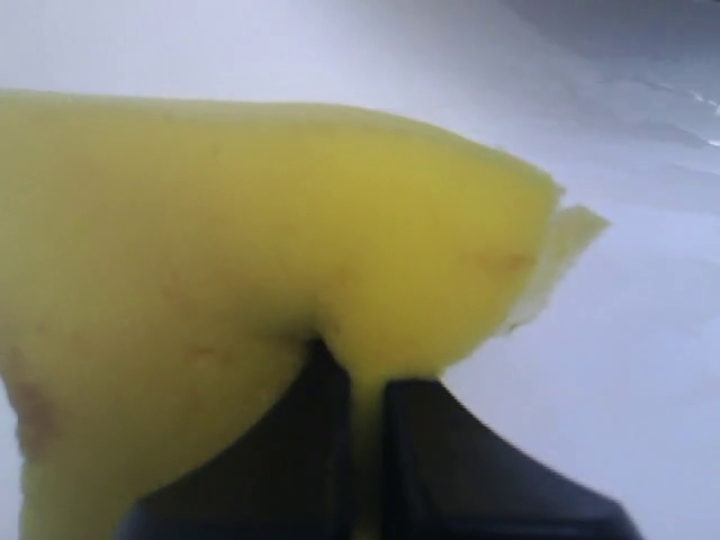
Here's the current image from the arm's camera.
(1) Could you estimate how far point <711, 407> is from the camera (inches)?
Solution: 5.8 in, roughly.
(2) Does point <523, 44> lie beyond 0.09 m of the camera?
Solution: Yep
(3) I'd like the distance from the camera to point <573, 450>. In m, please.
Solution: About 0.152 m.
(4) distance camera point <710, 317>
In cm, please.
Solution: Point <710, 317> sits about 14.2 cm away.
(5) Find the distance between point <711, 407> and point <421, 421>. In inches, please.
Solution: Roughly 4.3 in.
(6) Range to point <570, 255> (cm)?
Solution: I'd estimate 14.0 cm.
